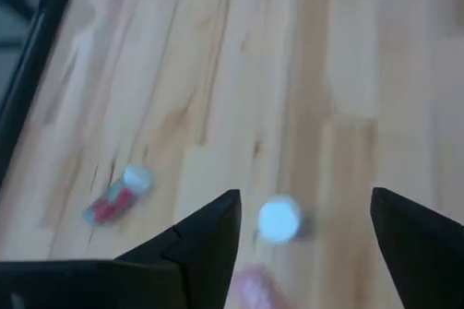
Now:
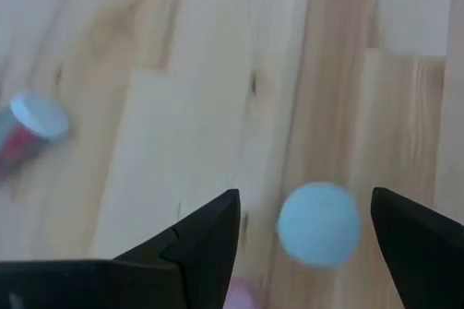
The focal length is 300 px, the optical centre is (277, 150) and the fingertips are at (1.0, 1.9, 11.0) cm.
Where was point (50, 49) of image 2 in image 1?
[141, 137]
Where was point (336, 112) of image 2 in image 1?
[308, 163]
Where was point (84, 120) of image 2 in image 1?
[160, 179]
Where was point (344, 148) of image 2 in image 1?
[314, 188]
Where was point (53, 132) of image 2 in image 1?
[142, 188]
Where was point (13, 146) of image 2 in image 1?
[122, 199]
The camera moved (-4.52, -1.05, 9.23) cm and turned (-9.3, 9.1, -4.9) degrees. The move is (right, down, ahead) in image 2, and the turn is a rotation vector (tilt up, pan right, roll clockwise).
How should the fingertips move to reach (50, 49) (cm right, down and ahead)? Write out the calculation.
Match in image 1: (141, 137)
Lens distortion: small
With the camera's turn undone = (141, 137) rotated by (9.3, -9.1, 4.9) degrees = (78, 68)
Disparity in x = 78 − 50 = 28 px
Pixels from centre = 78 − 277 = -199 px
Depth = (focal length × move right − pixels from centre × move ahead) ÷ disparity = (300 × (-4.52) − (-199) × 9.23) ÷ 28 = (-1356 − (-1836.77)) ÷ 28 = 480.77 ÷ 28 = 17.2 cm
Right of the camera ≈ -13.3 cm
Down from the camera ≈ -5.9 cm
Offset = (right, down, depth) − fingertips = (-13.3, -5.9, 17.2) − (1.0, 1.9, 11.0) = (-14.3, -7.8, 6.2) cm
Between the fingers? no
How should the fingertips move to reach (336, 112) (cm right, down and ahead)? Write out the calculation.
Match in image 1: (308, 163)
Lens distortion: small
With the camera's turn undone = (308, 163) rotated by (9.3, -9.1, 4.9) degrees = (261, 115)
Disparity in x = 261 − 336 = -75 px
Pixels from centre = 261 − 277 = -16 px
Depth = (focal length × move right − pixels from centre × move ahead) ÷ disparity = (300 × (-4.52) − (-16) × 9.23) ÷ (-75) = (-1356 − (-147.68)) ÷ (-75) = -1208.32 ÷ (-75) = 16.1 cm
Right of the camera = (x − centre x) × depth ÷ focal length = (336 − 277) × 16.1 ÷ 300 = 3.2 cm
Down from the camera = (y − centre y) × depth ÷ focal length = (112 − 150) × 16.1 ÷ 300 = -2.0 cm
Offset = (right, down, depth) − fingertips = (3.2, -2.0, 16.1) − (1.0, 1.9, 11.0) = (2.2, -3.9, 5.1) cm
Between the fingers? no
